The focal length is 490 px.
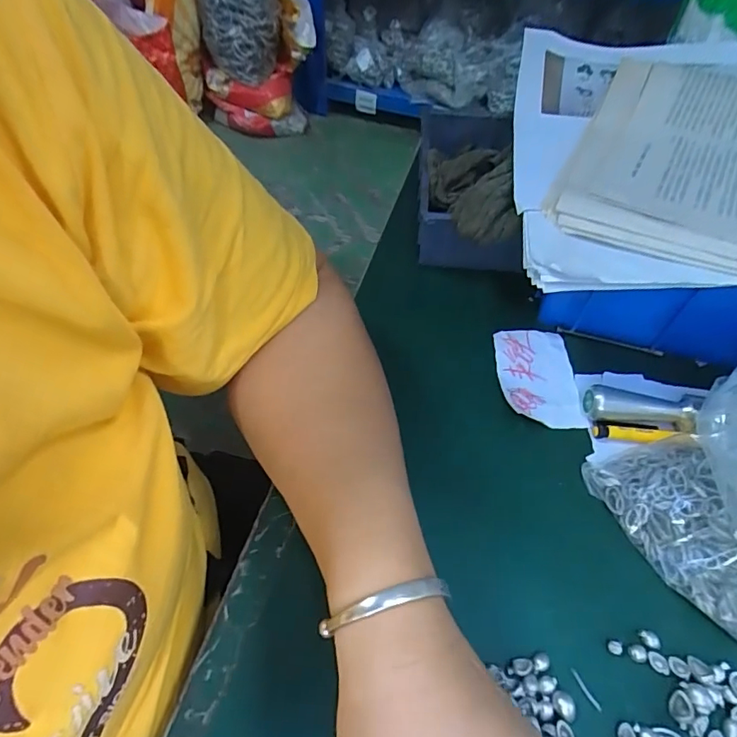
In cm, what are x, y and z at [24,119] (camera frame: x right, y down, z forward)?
(-9.1, -6.6, 13.0)

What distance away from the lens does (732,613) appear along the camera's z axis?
9.54 inches

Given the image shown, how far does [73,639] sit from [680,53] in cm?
49.6

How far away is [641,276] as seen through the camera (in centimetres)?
25.8

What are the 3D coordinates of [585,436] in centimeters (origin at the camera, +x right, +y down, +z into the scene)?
(13.7, 4.2, 30.9)

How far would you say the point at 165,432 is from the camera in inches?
8.34

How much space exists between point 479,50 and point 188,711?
1.955 metres

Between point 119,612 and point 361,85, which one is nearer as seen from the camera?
point 119,612

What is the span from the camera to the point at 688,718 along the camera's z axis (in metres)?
0.224

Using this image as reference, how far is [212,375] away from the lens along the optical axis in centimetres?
22.7

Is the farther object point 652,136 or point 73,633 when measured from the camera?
point 652,136

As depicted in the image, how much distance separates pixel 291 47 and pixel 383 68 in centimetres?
57.5

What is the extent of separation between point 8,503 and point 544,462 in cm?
26.4

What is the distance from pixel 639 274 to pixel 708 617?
177 mm

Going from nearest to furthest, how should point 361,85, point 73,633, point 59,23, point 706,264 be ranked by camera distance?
point 59,23 → point 73,633 → point 706,264 → point 361,85

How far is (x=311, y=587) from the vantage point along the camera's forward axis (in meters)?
0.252

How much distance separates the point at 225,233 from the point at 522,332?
225 mm

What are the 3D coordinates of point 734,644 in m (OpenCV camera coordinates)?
(0.180, 0.136, 0.242)

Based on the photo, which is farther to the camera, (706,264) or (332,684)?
(706,264)

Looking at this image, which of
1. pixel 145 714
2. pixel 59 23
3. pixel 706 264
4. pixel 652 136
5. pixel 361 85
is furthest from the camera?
pixel 361 85

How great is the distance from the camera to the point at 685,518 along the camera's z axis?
0.264 m

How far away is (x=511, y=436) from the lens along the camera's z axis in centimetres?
30.8

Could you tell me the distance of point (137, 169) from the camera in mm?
161
